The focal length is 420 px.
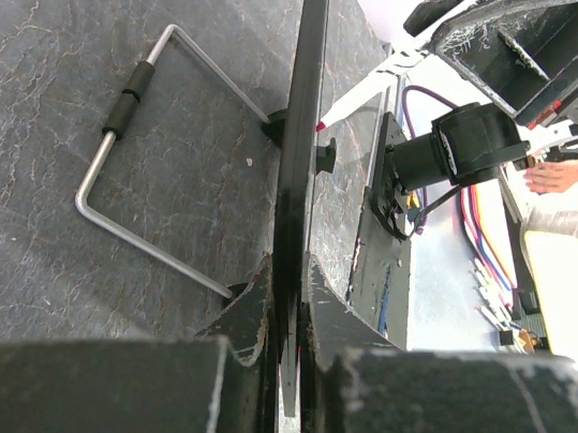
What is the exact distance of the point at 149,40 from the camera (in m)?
0.260

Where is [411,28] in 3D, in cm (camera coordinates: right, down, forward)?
(5.5, -8.5, 18.6)

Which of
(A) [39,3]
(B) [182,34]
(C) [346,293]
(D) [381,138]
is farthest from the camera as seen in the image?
(D) [381,138]

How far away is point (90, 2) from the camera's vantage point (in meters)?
0.230

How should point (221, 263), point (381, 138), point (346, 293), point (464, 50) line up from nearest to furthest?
point (464, 50) < point (221, 263) < point (346, 293) < point (381, 138)

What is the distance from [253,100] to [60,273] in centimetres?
20.8

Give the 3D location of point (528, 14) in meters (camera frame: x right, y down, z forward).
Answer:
(0.108, -0.091, 0.185)

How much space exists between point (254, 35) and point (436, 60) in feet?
1.721

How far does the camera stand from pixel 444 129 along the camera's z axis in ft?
1.528

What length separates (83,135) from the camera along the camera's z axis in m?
0.206

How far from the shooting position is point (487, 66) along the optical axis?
0.661 feet

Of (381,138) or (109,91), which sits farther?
(381,138)

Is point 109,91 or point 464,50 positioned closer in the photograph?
point 464,50

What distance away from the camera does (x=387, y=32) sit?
27.86 inches

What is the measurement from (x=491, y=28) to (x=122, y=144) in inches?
7.39

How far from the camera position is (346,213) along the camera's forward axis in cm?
41.9

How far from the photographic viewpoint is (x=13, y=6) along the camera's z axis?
0.194 meters

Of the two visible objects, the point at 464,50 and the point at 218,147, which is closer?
the point at 464,50

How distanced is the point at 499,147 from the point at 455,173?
0.174 feet

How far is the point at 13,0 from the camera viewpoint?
195 mm

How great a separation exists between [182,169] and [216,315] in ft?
0.291

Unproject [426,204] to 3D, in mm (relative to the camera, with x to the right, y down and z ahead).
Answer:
(211, -19, 643)

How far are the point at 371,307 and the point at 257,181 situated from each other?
7.02 inches
